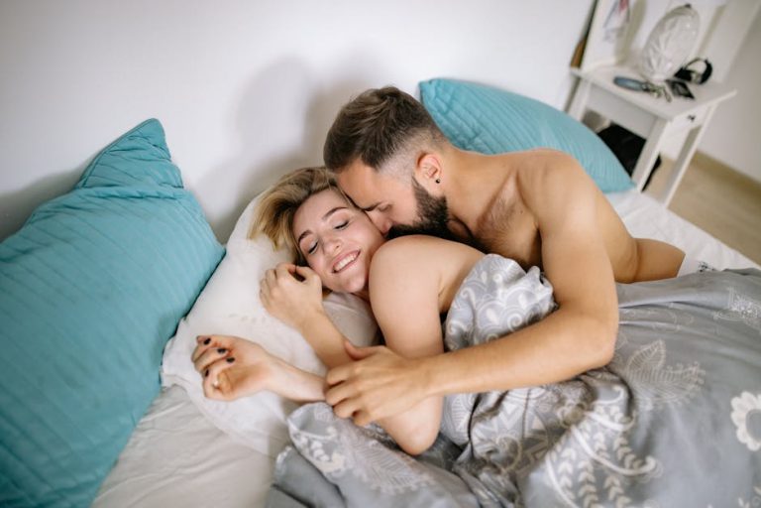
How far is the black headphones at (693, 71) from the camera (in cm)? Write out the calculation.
Edge pixels: (674, 74), (712, 74)
Real size: about 17.1 cm
Size in the image = 712 - 674 = 38 px
Focal length: about 460 px
Distance = focal length * real size / size in the image = 460 * 17.1 / 38 = 207.0 cm
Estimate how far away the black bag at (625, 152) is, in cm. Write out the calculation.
Edge pixels: (602, 128), (649, 184)
Real size: about 34.2 cm
Size in the image = sqrt((649 - 602)^2 + (184 - 128)^2) = 73 px
Distance = focal length * real size / size in the image = 460 * 34.2 / 73 = 215.5 cm
